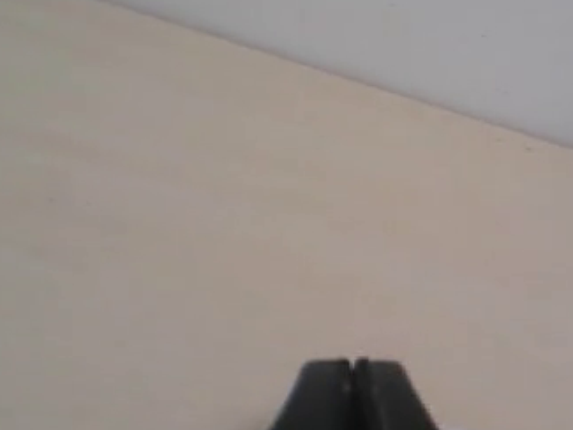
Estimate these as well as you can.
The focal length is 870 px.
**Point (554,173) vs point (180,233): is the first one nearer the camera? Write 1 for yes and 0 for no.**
0

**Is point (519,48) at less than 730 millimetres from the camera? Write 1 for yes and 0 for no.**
1

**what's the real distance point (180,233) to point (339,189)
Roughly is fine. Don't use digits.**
seventy-eight millimetres

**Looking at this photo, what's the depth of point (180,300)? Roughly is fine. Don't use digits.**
two hundred seventy-eight millimetres

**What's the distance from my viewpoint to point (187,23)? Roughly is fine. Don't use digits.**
three hundred eighty-seven millimetres

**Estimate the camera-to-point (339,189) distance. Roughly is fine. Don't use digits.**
three hundred forty-nine millimetres

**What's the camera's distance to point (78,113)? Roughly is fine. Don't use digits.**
three hundred twenty-four millimetres

